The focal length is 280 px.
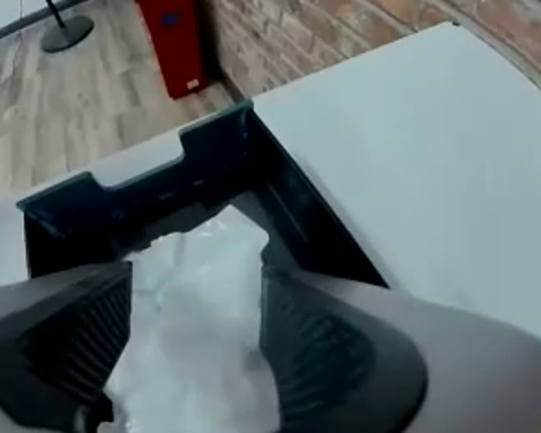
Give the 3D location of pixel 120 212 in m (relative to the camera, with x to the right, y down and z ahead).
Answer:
(-0.083, 0.001, 0.143)

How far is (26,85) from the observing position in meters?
1.104

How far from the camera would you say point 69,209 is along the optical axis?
119 millimetres

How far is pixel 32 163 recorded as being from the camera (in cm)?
96.7

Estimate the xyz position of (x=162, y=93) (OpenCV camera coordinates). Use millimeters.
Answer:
(-494, -566, 1133)

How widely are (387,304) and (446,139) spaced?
161 millimetres

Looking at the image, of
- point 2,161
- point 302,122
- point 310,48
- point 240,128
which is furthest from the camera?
point 2,161

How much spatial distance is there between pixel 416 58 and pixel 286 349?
250 mm

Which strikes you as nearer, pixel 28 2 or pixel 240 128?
pixel 240 128

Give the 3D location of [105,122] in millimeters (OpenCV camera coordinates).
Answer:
(-748, -403, 1063)

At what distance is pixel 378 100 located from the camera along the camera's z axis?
0.196 meters

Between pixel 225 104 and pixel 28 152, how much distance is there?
1.001m

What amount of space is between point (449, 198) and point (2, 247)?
11.56 inches

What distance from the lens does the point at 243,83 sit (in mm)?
950

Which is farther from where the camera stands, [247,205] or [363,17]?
[363,17]

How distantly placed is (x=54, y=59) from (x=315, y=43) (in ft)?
5.595

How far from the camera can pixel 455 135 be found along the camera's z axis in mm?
190

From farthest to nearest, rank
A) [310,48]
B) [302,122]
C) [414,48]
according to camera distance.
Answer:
[310,48], [414,48], [302,122]

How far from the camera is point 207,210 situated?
15.6cm

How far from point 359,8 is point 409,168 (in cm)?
33.0

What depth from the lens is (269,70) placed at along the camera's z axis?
0.725m

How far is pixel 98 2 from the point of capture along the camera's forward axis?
1410 mm
